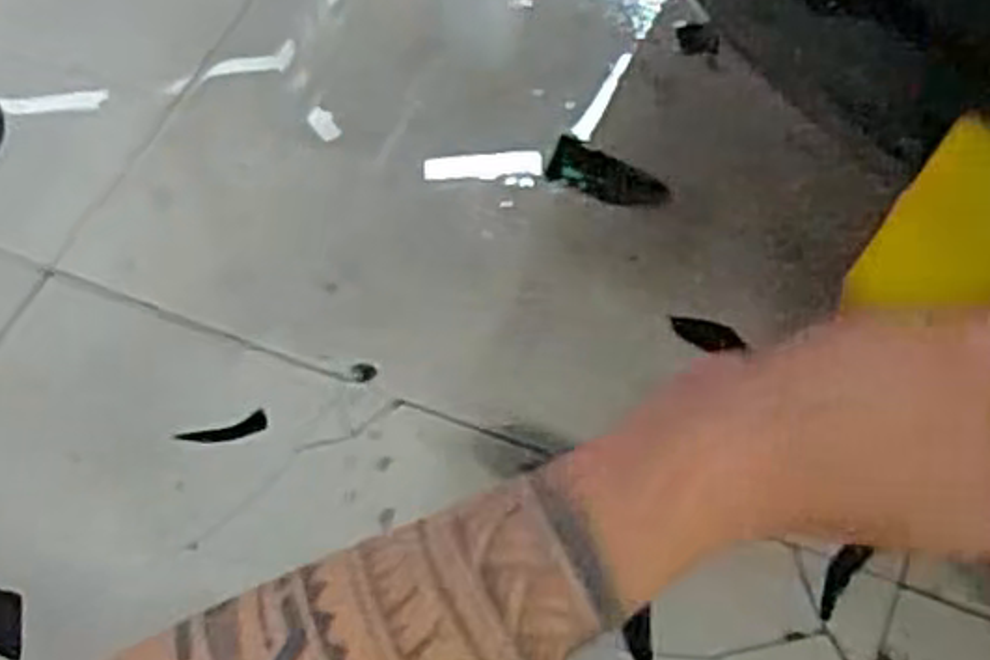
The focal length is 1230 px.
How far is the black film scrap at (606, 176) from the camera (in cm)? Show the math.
Edges: (552, 147), (665, 203)
Actual size ~ 9.2 cm
Apparent size = sqrt((665 - 552)**2 + (203 - 147)**2) = 126 px
Depth = focal length * actual size / apparent size = 1230 * 9.2 / 126 = 89.8 cm
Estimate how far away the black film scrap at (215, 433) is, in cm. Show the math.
Edges: (178, 441), (267, 415)
Actual size ~ 6.1 cm
Apparent size = sqrt((267 - 178)**2 + (441 - 415)**2) = 93 px
Depth = focal length * actual size / apparent size = 1230 * 6.1 / 93 = 80.7 cm
